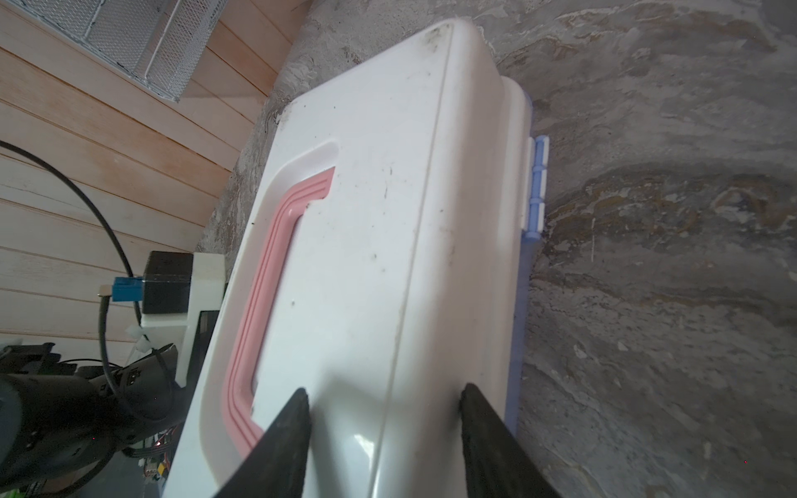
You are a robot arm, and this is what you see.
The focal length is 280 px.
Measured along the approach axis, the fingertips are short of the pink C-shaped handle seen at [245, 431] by 1.4 centimeters.
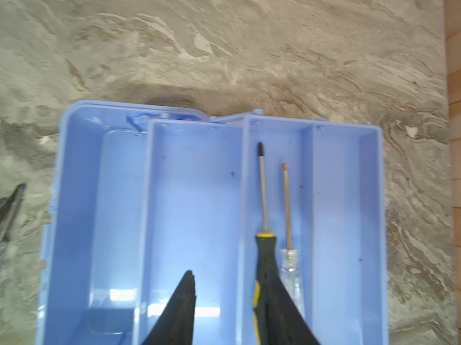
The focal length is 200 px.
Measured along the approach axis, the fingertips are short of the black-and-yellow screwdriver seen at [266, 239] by 5.9 centimeters.
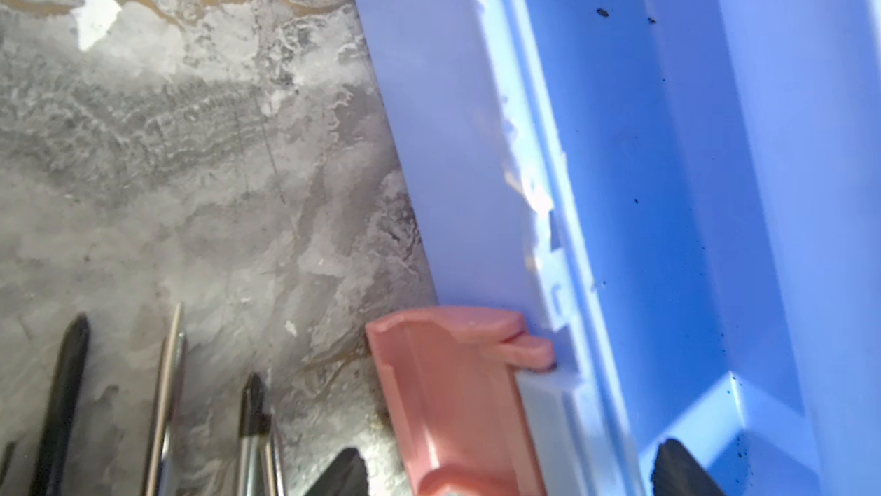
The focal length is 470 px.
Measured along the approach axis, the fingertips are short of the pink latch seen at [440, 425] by 2.4 centimeters.
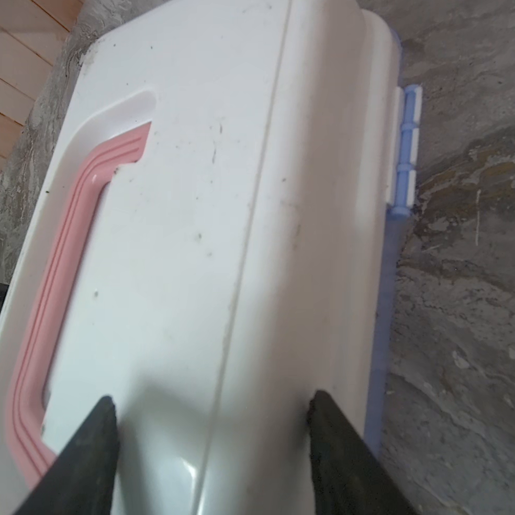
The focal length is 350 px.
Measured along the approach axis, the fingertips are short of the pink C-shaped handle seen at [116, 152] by 8.2 centimeters.
